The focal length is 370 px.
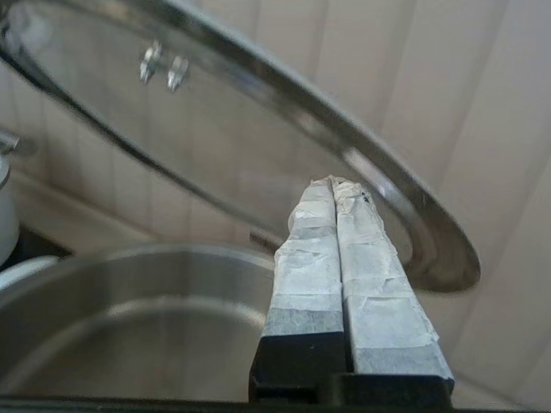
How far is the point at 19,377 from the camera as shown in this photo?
32.5cm

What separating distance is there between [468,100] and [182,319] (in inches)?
14.01

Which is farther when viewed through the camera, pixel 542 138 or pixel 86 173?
pixel 86 173

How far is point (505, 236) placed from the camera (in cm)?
32.2

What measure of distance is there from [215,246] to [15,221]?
0.968 ft

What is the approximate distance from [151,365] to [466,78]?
0.390 m

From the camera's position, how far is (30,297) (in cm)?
32.6

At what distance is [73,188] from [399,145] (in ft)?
1.734

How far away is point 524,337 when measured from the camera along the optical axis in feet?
1.130

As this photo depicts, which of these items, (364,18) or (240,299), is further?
(240,299)

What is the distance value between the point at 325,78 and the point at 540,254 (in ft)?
0.843

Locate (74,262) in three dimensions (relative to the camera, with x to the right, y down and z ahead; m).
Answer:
(-0.188, 0.053, 0.357)

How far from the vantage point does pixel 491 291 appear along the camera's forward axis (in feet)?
1.135

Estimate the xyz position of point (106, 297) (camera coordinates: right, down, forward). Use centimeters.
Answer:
(-17.1, 9.2, 38.4)

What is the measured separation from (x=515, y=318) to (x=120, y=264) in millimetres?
399

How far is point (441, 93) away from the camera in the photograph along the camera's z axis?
309mm

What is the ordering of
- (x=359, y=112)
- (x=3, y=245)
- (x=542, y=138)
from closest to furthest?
1. (x=542, y=138)
2. (x=359, y=112)
3. (x=3, y=245)

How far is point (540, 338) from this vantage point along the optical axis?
0.337 metres

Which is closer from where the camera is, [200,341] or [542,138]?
[542,138]

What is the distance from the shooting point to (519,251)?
1.051ft

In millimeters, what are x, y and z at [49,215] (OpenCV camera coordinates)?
(-351, 14, 595)

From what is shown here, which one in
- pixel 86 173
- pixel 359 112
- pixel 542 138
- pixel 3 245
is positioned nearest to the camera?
pixel 542 138

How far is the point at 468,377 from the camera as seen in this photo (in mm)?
390
